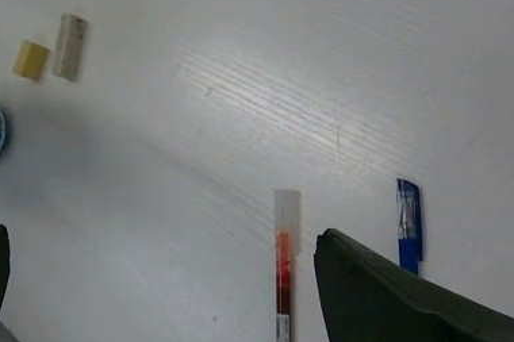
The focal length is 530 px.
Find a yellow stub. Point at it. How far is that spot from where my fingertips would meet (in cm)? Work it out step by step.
Where the fingertips would meet: at (160, 238), depth ≈ 14.9 cm
Yellow stub: at (31, 58), depth ≈ 47.9 cm
Ahead = object depth - fingertip depth = 47.9 - 14.9 = 33.0 cm
Right of the fingertips ≈ -12.9 cm
Down from the fingertips ≈ -12.0 cm
Distance = √(ahead² + right² + down²) = √(33.0² + (-12.9)² + (-12.0)²) = 37.4 cm
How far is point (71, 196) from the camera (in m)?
0.461
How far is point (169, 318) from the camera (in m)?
0.403
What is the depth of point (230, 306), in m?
0.378
